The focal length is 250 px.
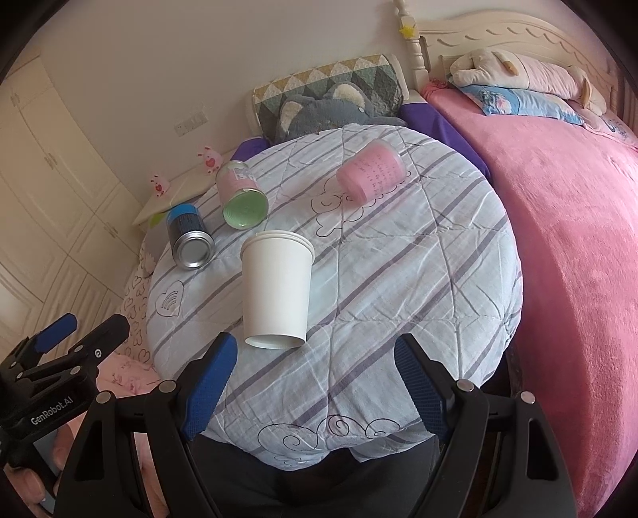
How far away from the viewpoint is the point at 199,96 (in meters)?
1.034

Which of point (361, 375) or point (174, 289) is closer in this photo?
point (361, 375)

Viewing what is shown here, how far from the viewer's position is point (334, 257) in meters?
0.268

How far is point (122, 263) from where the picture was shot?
1.550 meters

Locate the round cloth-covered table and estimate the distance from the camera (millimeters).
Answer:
(419, 279), 215 millimeters

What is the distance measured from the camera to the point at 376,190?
0.275 m

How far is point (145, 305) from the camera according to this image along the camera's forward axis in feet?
3.620

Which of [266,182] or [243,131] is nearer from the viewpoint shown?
[266,182]

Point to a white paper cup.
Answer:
(277, 289)

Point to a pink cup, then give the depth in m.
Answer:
[371,175], 0.263 m

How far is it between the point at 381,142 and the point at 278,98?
3.117 feet

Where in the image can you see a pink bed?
(578, 239)

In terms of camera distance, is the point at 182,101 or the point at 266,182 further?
the point at 182,101

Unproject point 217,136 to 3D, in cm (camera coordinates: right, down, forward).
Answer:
(-59.9, -84.4, 126.2)

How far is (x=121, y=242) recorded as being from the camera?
1.555 meters

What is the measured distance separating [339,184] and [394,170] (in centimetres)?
7.8

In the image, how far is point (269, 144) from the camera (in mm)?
1037

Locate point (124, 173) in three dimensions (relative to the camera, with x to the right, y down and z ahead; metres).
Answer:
(-1.569, -0.829, 1.451)

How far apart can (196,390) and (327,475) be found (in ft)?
1.382

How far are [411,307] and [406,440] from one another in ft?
0.549

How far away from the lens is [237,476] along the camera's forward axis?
31.3cm
